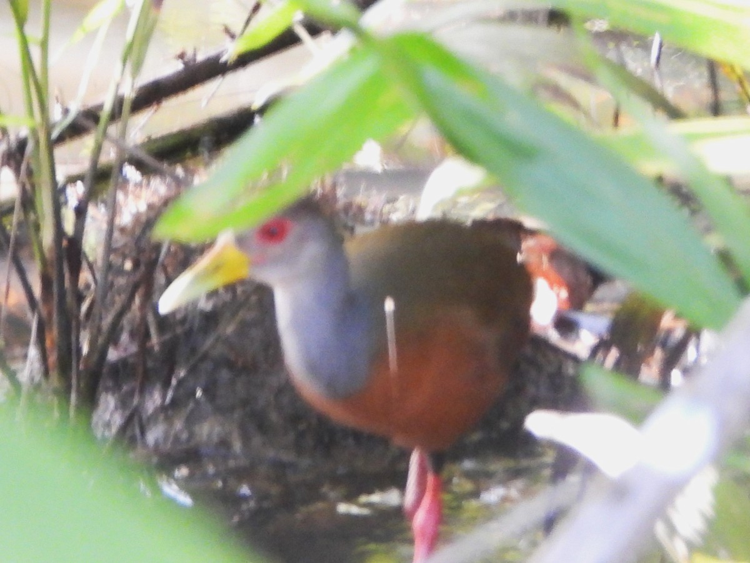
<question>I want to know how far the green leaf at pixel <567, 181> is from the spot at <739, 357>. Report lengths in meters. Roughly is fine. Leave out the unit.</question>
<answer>0.12</answer>
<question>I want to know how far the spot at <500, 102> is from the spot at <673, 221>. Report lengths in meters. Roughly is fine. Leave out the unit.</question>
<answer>0.10</answer>
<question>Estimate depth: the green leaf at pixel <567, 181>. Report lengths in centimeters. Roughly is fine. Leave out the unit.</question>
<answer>56</answer>
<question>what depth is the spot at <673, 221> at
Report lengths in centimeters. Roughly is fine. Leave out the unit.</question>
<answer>57</answer>
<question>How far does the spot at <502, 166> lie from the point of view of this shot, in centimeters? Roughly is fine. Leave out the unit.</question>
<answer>56</answer>
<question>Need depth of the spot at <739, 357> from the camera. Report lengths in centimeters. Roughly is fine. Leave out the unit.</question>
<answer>49</answer>
